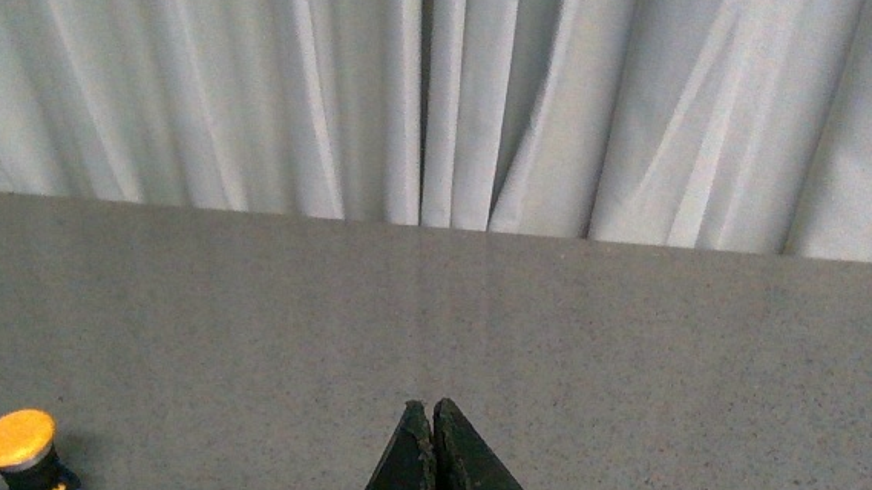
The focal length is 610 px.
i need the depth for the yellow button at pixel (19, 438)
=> Around 31.5 cm.
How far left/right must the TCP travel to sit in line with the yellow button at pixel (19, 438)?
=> For the yellow button at pixel (19, 438): 19.7 cm left.
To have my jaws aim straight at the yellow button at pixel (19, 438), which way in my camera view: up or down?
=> Down in the wrist-cam view.
